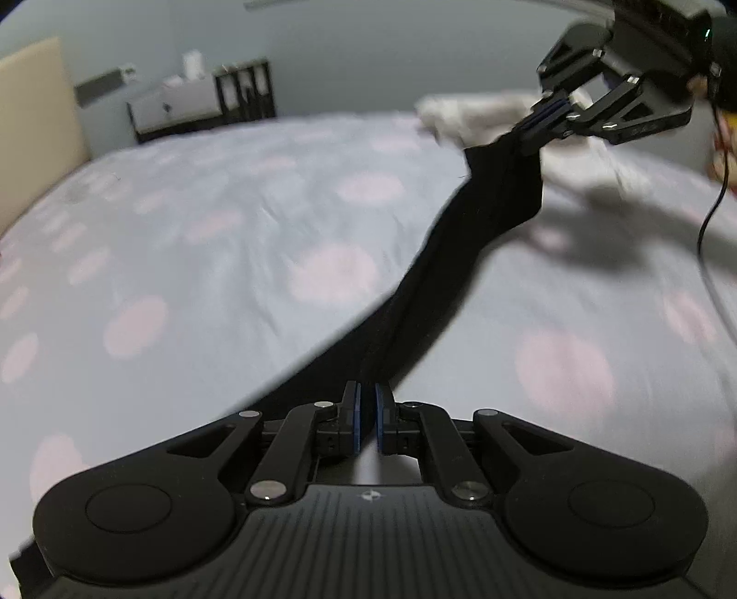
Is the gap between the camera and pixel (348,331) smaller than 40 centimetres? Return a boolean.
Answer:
True
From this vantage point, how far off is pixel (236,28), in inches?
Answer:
40.2 inches.
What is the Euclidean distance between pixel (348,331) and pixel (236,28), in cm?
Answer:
154.9 centimetres.
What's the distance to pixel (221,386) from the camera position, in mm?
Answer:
196 millimetres.
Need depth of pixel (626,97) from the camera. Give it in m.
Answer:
0.135 metres.
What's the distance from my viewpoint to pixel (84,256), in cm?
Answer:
33.7 centimetres.
